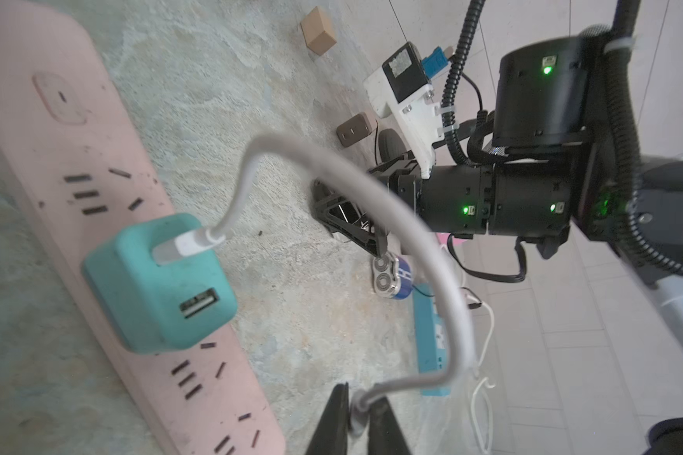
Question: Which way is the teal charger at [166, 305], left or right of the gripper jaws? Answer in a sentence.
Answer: Horizontally, the teal charger at [166, 305] is offset from the gripper to the left.

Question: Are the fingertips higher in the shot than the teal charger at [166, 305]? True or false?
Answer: False.

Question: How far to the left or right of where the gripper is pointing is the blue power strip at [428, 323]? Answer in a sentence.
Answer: Compared with the fingertips, the blue power strip at [428, 323] sits off to the side by 10.5 cm right.

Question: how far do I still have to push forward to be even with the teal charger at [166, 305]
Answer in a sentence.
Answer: The gripper's remaining advance to be level with the teal charger at [166, 305] is 0.8 cm.

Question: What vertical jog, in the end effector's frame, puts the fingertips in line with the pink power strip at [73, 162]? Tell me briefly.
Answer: Move the gripper 6.7 cm up.

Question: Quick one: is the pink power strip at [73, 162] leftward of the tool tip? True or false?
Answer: True.

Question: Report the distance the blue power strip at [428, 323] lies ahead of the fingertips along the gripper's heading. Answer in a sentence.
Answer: The axial distance from the jaws to the blue power strip at [428, 323] is 24.0 cm.

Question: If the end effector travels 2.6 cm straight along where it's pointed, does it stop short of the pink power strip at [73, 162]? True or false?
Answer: True.

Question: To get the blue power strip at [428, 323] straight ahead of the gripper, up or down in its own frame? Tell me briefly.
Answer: Move the gripper down.

